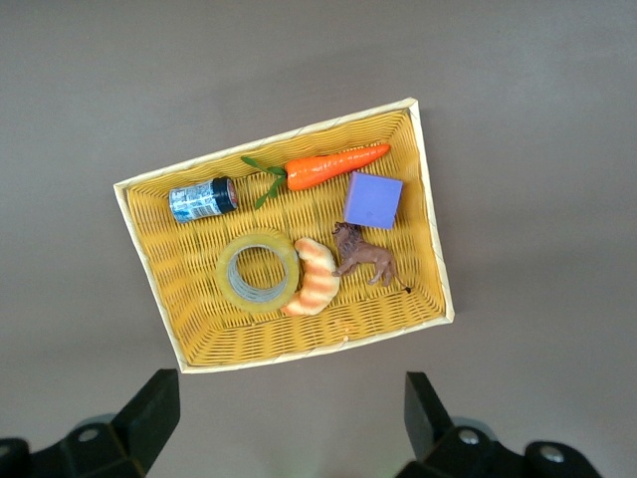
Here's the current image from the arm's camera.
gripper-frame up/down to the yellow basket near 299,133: 152 mm up
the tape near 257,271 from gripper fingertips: 413 mm
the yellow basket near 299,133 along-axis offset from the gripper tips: 316 mm
